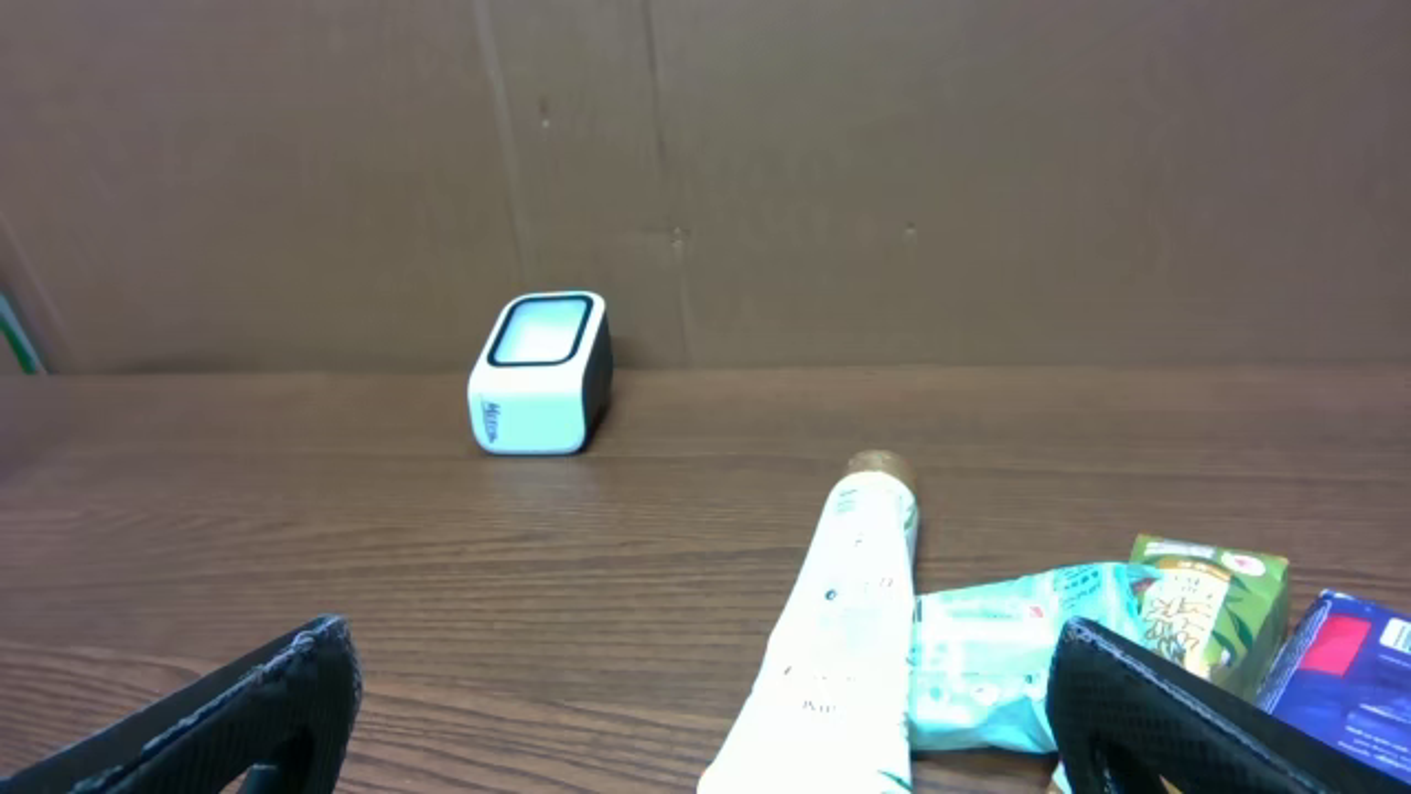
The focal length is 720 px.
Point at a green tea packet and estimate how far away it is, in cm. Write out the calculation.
Pixel: (1218, 596)
Edge pixels: (1141, 608), (1283, 630)
Apparent span = sqrt((1283 - 1141)^2 + (630 - 608)^2) = 144 px
True span ≈ 5.6 cm
Depth = focal length * true span / apparent span = 720 * 5.6 / 144 = 28.0 cm
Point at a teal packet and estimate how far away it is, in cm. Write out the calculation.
Pixel: (986, 627)
Edge pixels: (1028, 750), (1035, 574)
Apparent span = sqrt((1035 - 1028)^2 + (750 - 574)^2) = 176 px
True span ≈ 7.2 cm
Depth = focal length * true span / apparent span = 720 * 7.2 / 176 = 29.5 cm
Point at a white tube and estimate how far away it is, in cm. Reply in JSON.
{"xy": [816, 739], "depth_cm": 25.6}
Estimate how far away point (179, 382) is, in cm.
76.8
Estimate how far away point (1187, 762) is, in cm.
6.9
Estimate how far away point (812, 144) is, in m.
0.56
